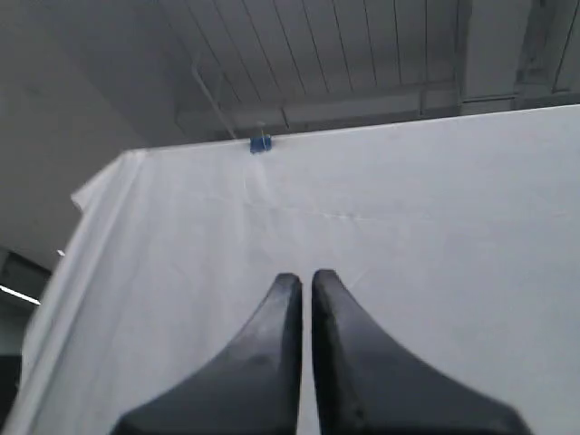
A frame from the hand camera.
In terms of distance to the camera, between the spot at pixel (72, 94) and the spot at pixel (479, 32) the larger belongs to the spot at pixel (72, 94).
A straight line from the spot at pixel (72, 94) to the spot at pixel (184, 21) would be 33.3 centimeters long.
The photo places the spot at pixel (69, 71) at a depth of 95.4 centimeters.
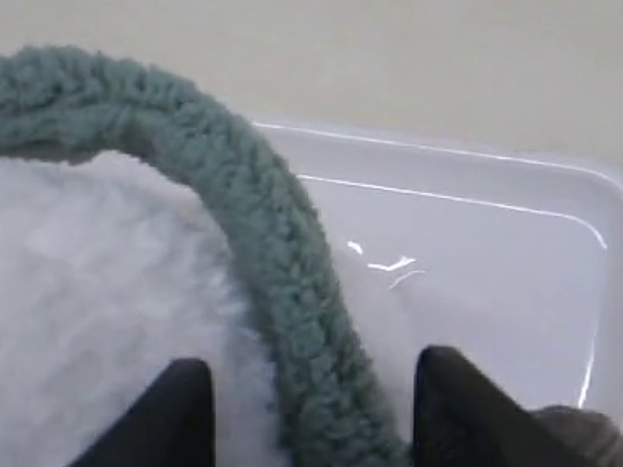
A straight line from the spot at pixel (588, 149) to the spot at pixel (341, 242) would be 9.3 centimeters long.
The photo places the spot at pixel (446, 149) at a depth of 29.6 centimeters.
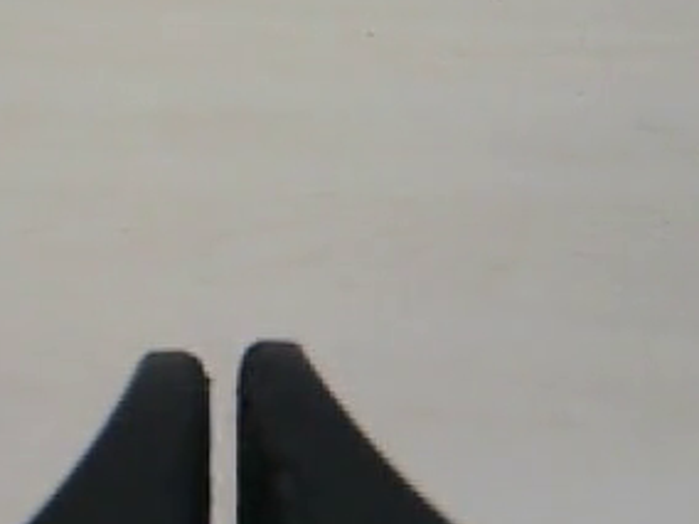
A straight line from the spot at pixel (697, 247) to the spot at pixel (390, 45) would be 16.9 centimeters long.
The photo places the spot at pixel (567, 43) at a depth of 57.1 centimeters.
